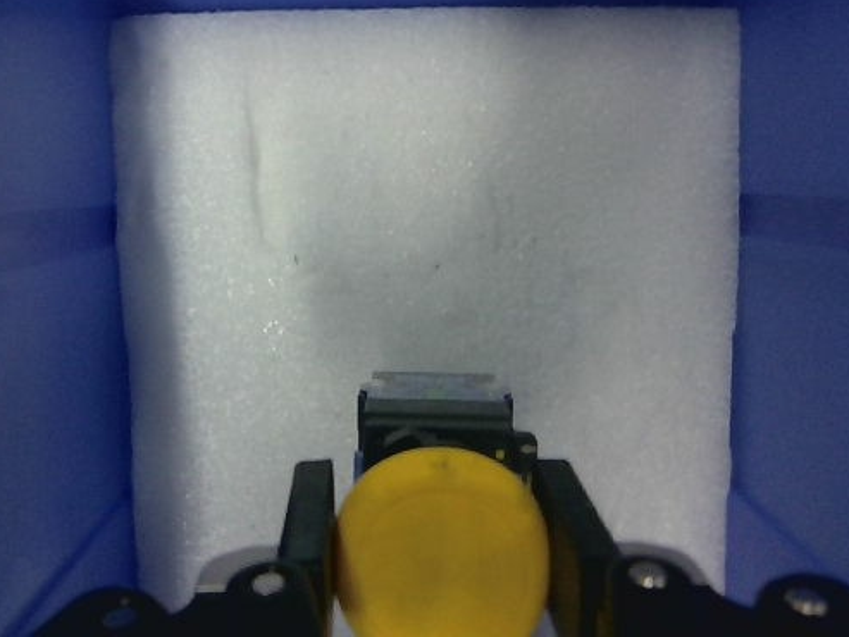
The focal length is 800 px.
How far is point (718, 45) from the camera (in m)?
0.217
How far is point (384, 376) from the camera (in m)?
0.217
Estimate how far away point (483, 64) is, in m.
0.219
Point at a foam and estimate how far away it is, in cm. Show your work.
Pixel: (493, 190)
Edge pixels: (124, 312), (734, 290)
Apparent size = sqrt((734 - 124)^2 + (312 - 290)^2) = 610 px
True size ≈ 16.9 cm
Depth = focal length * true size / apparent size = 800 * 16.9 / 610 = 22.2 cm
